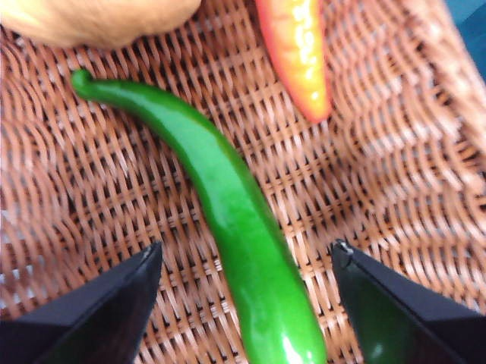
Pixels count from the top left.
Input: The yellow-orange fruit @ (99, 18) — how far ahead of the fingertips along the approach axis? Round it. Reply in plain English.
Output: Close to 4 cm.
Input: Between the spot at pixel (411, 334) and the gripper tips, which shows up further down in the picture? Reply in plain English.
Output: The spot at pixel (411, 334) is further down in the picture.
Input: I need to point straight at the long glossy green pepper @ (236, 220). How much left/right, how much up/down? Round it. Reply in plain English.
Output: Approximately 0 cm left and 1 cm up.
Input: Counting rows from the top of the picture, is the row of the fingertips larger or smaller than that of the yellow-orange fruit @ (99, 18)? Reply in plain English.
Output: The row number is larger for the fingertips.
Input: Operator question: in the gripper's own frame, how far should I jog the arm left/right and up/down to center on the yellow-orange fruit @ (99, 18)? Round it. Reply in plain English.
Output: Go 6 cm left and 8 cm up.
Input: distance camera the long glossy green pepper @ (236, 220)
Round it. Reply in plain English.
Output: Its depth is about 14 cm.
